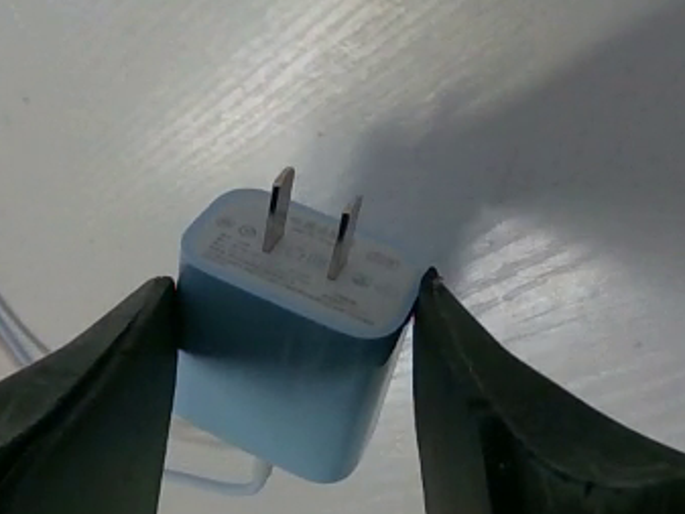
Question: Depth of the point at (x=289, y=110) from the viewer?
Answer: ~18.0 centimetres

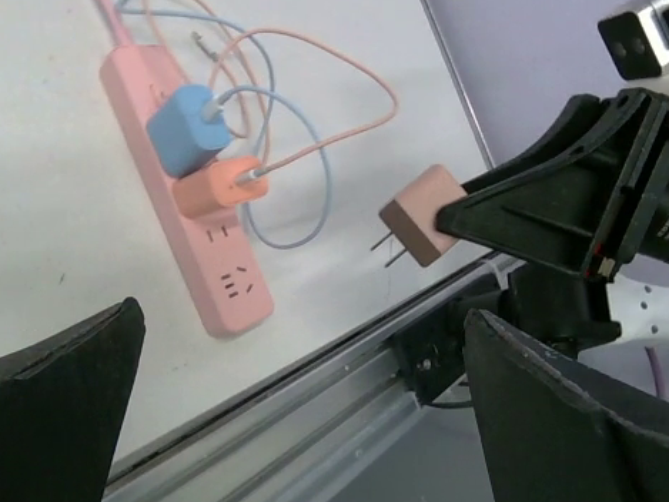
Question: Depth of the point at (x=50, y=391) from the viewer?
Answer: ~9.8 centimetres

